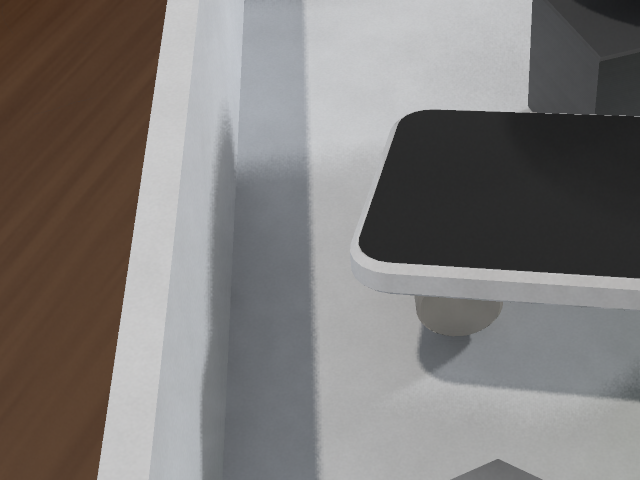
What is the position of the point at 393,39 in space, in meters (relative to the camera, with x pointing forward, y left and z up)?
(0.417, -0.026, 0.072)

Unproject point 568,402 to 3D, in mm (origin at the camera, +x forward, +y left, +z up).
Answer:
(283, -60, -39)

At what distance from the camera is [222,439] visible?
280mm

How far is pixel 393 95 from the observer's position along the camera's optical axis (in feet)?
1.279

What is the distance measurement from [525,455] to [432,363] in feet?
0.119

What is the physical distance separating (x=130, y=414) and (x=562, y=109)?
0.199 meters

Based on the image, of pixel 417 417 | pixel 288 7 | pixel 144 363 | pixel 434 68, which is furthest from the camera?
pixel 288 7

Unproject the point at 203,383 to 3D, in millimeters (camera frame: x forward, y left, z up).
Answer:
(255, 25, -31)

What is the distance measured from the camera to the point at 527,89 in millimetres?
386

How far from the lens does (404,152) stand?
0.288m

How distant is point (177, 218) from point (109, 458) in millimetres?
62

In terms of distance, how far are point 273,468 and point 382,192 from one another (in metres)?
0.070

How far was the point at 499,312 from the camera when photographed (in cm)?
29.7

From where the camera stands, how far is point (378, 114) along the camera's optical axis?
382 mm

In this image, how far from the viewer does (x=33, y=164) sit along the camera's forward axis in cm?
38.1

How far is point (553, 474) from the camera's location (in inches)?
10.53

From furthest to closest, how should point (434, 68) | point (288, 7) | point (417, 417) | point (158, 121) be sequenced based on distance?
point (288, 7) > point (434, 68) > point (417, 417) > point (158, 121)

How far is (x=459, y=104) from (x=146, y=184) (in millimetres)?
165

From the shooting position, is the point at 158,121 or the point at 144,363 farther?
the point at 158,121

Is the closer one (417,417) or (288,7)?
(417,417)

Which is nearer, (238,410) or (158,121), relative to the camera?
(158,121)

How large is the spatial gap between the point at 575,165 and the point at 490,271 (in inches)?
1.85

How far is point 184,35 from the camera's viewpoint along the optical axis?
0.289m
